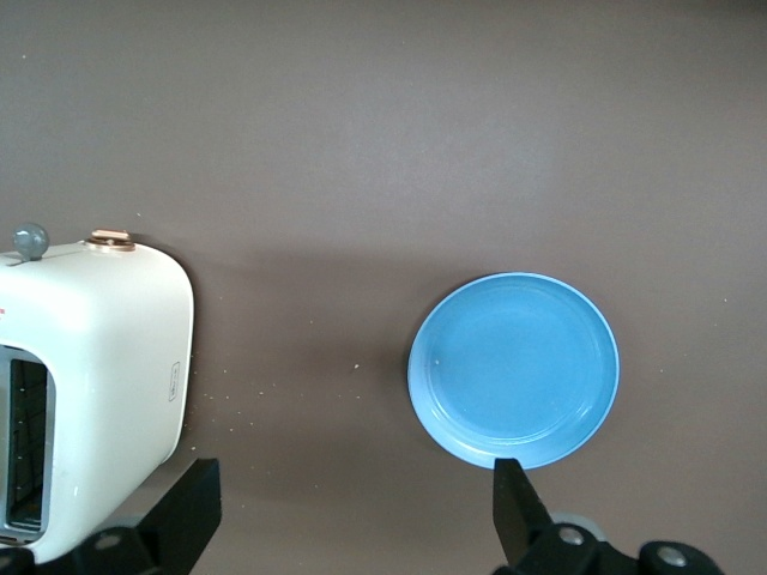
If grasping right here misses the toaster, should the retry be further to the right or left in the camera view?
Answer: left
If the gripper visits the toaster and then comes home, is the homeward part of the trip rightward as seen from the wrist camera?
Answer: yes
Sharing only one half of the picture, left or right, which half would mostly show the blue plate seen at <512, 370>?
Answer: right
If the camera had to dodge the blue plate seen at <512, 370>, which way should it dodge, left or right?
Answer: left
